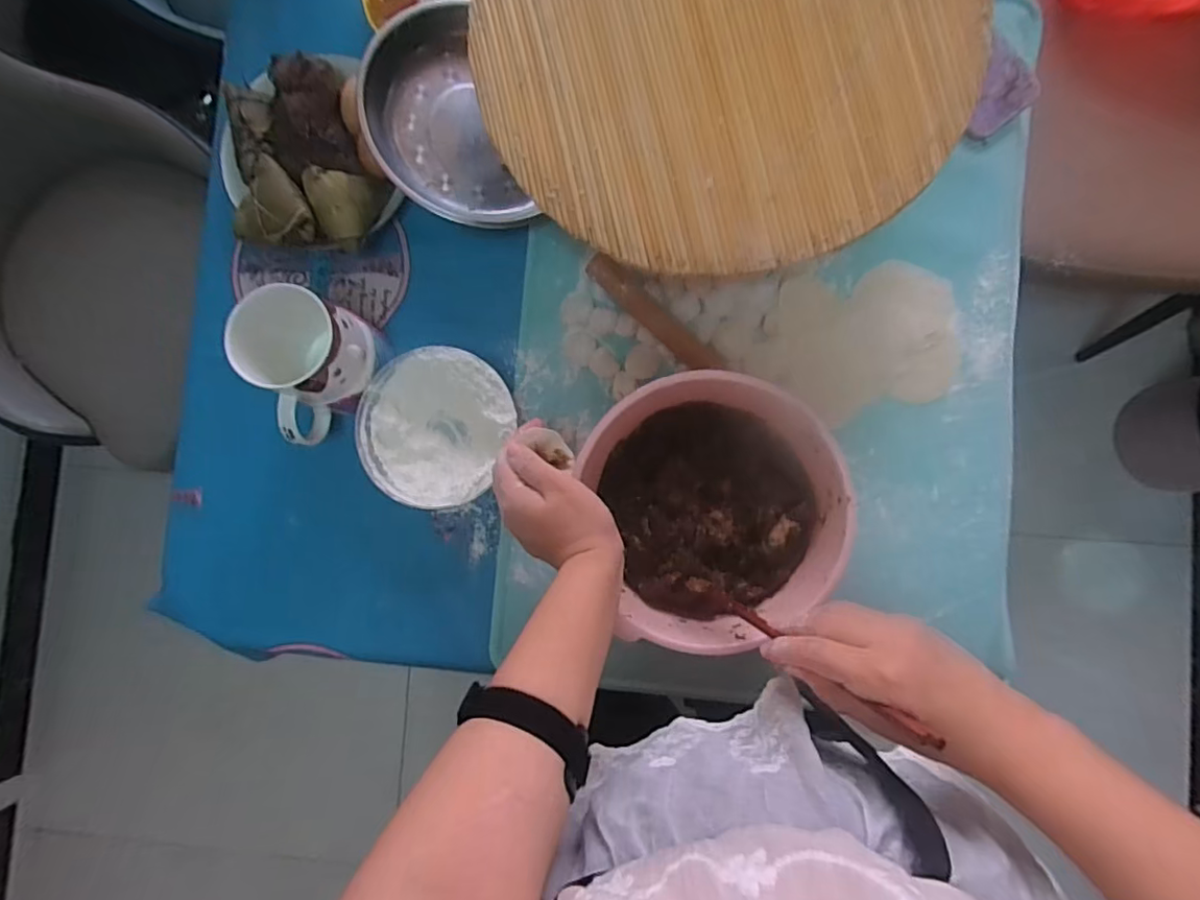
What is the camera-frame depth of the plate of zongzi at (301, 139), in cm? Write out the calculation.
Opposite edges: (308, 53), (308, 247)
Physical span parallel to the image plane ≈ 17.9 cm
Span in the image = 247 - 53 = 194 px
Focal length ≈ 600 px
Depth = focal length · physical span / span in the image = 600 · 17.9 / 194 = 55.4 cm
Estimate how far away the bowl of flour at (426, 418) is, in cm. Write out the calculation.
Opposite edges: (435, 345), (435, 511)
Physical span parallel to the image plane ≈ 15.1 cm
Span in the image = 511 - 345 = 166 px
Depth = focal length · physical span / span in the image = 600 · 15.1 / 166 = 54.6 cm
